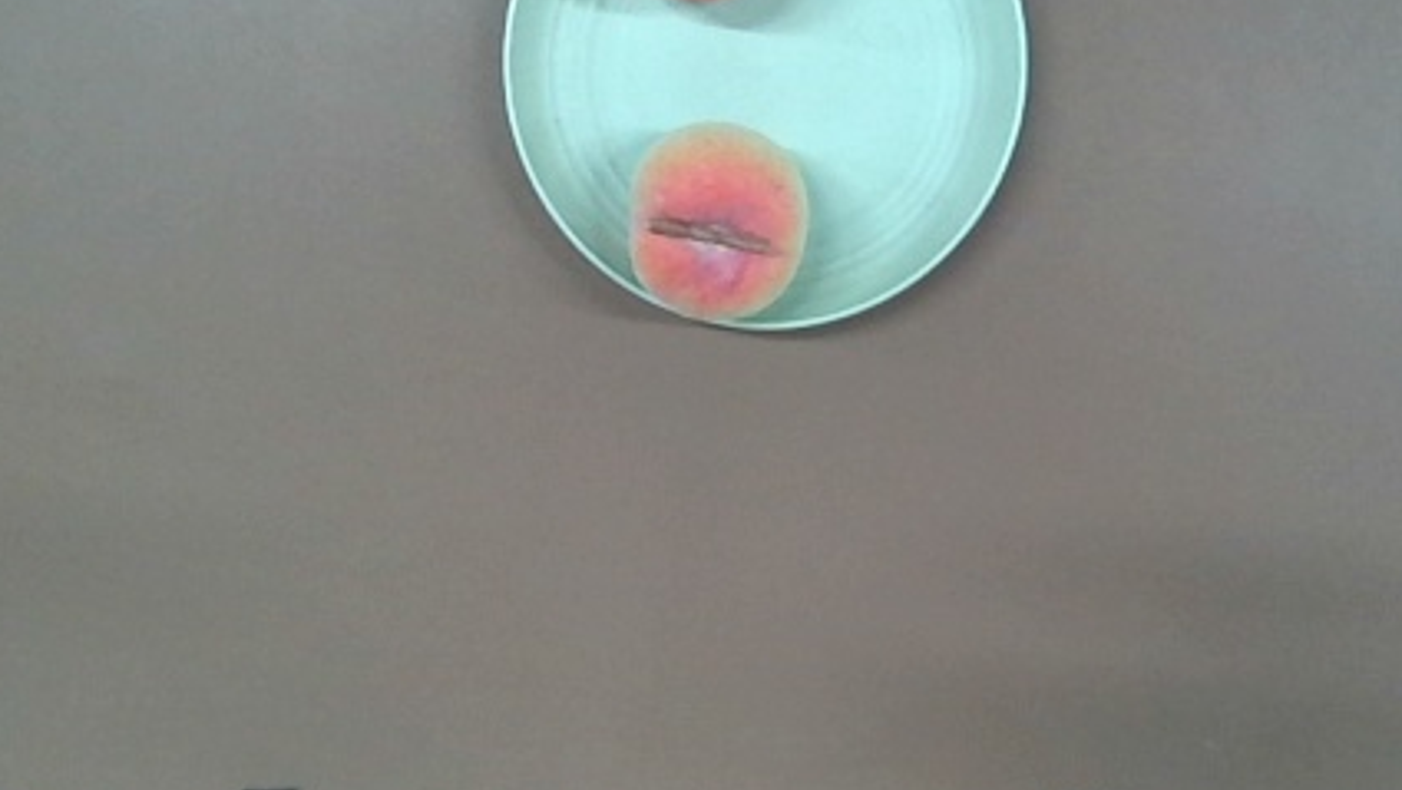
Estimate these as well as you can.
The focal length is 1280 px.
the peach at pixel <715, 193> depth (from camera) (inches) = 20.4
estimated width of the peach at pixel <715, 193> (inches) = 2.8
